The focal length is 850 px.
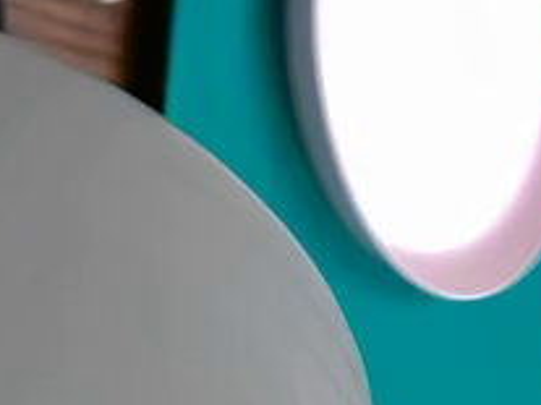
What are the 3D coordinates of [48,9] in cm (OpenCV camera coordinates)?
(-5.1, -4.5, 20.9)

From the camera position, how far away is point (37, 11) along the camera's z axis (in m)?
0.207

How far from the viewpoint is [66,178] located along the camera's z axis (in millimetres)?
75

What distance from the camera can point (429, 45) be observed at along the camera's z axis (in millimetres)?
307

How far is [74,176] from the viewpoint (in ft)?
0.251

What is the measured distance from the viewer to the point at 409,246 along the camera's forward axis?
0.301 m

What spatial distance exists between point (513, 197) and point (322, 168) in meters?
0.127

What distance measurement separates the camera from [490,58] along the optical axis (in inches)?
13.29

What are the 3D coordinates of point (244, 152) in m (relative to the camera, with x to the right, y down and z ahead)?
(-0.007, -0.014, 0.252)

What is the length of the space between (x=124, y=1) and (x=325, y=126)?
0.064m

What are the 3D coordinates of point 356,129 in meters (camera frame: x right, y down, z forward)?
(0.029, -0.024, 0.279)

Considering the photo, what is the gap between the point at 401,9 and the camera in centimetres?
29.4

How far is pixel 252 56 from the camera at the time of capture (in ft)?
0.830

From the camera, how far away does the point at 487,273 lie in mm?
322
